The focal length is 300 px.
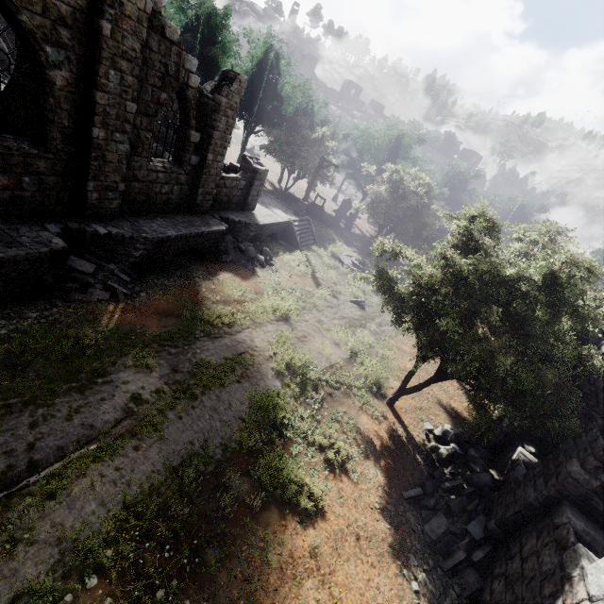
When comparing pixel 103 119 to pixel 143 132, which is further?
pixel 143 132

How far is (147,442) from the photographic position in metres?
6.61

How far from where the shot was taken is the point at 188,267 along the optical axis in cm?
1384

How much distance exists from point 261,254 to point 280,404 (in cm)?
1109

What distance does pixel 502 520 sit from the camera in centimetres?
758

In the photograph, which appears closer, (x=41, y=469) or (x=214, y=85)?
(x=41, y=469)

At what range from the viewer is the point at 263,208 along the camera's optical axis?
875 inches

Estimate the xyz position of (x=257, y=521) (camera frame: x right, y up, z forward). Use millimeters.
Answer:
(-940, -4601, 6332)

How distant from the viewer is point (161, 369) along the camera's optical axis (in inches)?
329

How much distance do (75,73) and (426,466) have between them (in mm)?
15654

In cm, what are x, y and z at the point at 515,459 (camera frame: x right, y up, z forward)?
(715, -526, 1010)

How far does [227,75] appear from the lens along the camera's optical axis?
13453 millimetres

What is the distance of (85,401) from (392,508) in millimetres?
8054

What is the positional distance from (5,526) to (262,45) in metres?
37.1

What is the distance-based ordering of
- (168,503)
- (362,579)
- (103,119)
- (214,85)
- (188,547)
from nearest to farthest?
(188,547)
(168,503)
(362,579)
(103,119)
(214,85)

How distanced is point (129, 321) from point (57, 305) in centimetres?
190

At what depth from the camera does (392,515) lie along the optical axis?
7.87 meters

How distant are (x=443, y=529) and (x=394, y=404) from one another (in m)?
4.54

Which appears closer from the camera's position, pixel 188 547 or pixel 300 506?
pixel 188 547

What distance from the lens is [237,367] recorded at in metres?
9.74

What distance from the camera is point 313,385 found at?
1076cm

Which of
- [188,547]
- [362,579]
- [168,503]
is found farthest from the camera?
[362,579]

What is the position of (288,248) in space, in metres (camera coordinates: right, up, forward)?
(-0.99, 3.87, 21.89)
